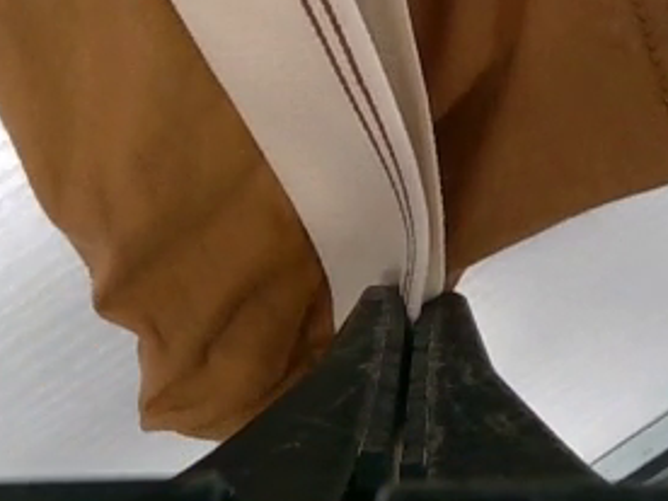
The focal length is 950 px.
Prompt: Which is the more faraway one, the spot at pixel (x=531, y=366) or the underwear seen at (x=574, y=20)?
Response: The spot at pixel (x=531, y=366)

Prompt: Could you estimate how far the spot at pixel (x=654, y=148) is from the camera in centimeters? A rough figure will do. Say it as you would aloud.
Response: Twenty centimetres

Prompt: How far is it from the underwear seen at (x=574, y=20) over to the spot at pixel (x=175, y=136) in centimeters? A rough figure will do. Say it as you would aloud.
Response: Nine centimetres

